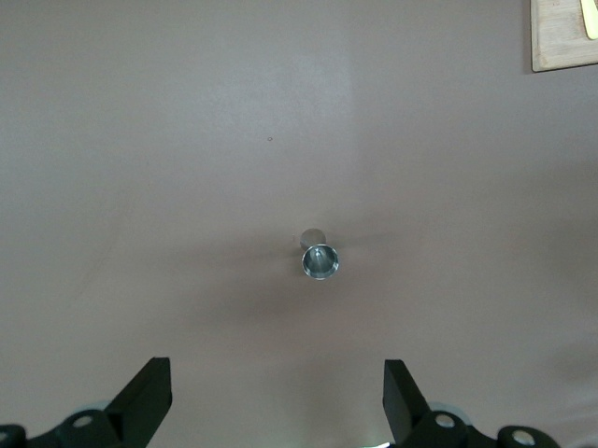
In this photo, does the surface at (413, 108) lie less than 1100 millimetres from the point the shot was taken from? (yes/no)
Yes.
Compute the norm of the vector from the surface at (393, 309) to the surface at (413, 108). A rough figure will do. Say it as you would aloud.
Three hundred twenty-eight millimetres.
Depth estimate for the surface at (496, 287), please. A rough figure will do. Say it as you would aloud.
Six hundred twenty-one millimetres.
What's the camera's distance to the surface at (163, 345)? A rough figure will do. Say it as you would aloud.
Five hundred ninety-eight millimetres.
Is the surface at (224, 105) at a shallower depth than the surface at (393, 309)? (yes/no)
Yes.
